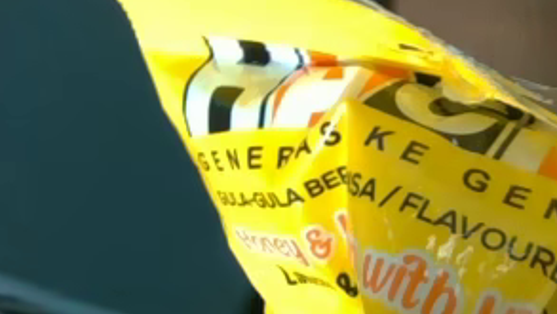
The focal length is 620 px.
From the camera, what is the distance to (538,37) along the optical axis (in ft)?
0.800

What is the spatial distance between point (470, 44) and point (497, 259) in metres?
0.195

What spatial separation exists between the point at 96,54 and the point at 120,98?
2.5 centimetres

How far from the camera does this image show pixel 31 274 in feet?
0.714

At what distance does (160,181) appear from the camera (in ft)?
0.741

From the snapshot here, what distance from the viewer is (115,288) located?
0.689 feet

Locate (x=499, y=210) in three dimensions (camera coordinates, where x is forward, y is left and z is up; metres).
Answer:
(0.078, -0.029, -0.007)

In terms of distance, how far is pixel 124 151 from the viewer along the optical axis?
23.5 centimetres

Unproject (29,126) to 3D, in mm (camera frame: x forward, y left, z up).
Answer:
(246, 89, 12)

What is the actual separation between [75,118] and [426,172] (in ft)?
0.617

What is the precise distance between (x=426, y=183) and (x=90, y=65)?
0.201 m

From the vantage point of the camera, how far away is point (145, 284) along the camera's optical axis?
209 millimetres

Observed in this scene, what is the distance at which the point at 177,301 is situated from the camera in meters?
0.204

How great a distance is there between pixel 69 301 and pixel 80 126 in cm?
6.5

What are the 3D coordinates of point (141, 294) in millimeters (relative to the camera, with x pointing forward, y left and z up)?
(208, 42, -43)

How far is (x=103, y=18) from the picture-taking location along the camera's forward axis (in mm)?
268

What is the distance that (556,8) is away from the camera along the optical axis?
0.242 m

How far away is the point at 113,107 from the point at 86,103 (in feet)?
0.035
